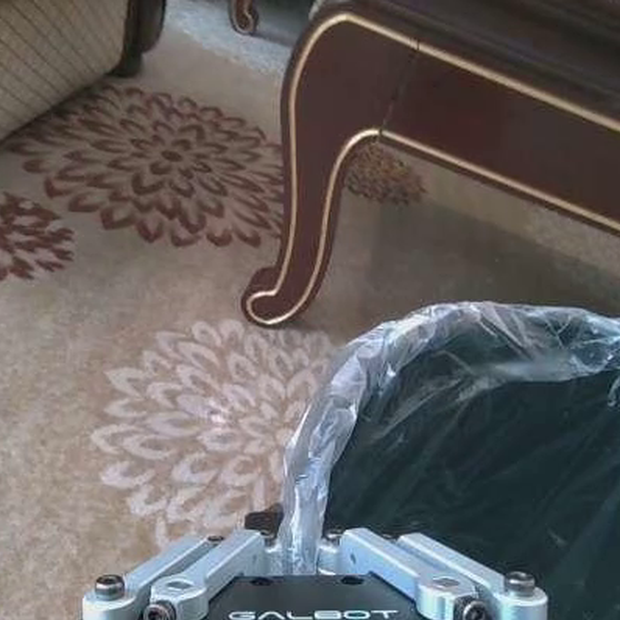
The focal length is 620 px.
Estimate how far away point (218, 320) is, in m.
0.862
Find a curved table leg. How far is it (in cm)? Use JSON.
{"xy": [337, 105], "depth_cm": 66.5}
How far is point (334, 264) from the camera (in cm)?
104.7
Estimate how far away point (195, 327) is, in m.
0.838
